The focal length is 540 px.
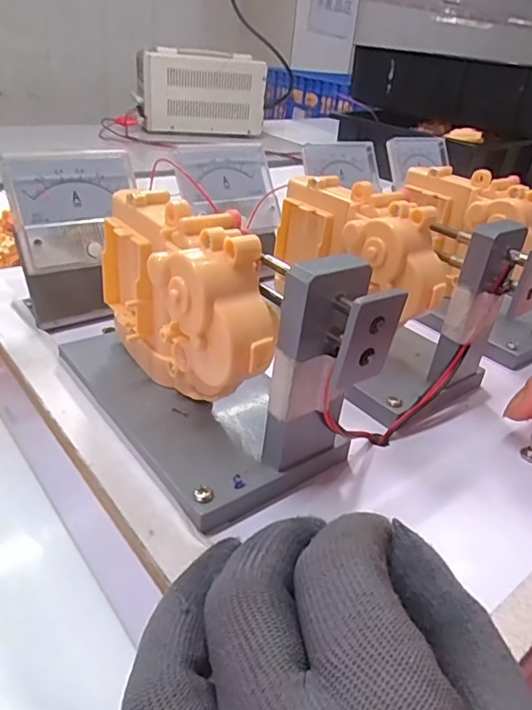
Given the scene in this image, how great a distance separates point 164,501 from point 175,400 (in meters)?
0.047

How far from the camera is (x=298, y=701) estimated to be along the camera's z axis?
0.107 metres

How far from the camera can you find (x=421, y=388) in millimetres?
244

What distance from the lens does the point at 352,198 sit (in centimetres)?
25.1

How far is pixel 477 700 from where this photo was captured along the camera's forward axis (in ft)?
0.391

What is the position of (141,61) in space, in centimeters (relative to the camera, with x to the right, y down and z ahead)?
(-25.4, -60.1, 109.6)

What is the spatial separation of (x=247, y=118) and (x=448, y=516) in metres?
1.161

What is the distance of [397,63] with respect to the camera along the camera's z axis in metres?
0.987

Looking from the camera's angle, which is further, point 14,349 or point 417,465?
point 14,349

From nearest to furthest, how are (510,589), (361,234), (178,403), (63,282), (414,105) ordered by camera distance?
(510,589)
(178,403)
(361,234)
(63,282)
(414,105)

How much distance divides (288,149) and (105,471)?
1211 mm

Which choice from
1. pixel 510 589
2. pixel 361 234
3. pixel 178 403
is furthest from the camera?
pixel 361 234

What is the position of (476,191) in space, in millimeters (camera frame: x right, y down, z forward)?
(119, -93, 304)

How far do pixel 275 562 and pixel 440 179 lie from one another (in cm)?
26.4

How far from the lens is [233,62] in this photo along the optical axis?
3.720 feet

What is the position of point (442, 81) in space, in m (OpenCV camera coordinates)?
(0.312, -0.483, 0.948)

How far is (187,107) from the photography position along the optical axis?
3.703 feet

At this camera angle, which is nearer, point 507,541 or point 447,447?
point 507,541

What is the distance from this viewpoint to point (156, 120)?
1123 mm

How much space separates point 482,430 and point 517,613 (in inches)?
3.63

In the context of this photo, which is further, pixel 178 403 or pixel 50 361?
pixel 50 361

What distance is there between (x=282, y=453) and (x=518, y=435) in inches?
4.59

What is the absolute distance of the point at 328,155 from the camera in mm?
386
